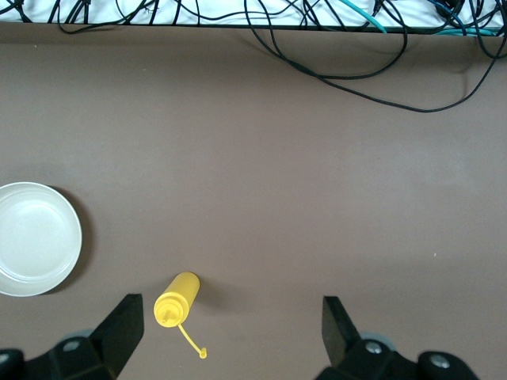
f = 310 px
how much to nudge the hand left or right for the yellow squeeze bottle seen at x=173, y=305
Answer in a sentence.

Lining my fingers up with the yellow squeeze bottle seen at x=173, y=305 takes a sideways move of 9.9 cm left.

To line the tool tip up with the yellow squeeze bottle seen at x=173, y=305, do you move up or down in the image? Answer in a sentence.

For pointing at the yellow squeeze bottle seen at x=173, y=305, the required shift in the wrist image is down.

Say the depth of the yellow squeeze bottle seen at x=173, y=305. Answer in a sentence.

The distance between the lens and the yellow squeeze bottle seen at x=173, y=305 is 41.3 cm.

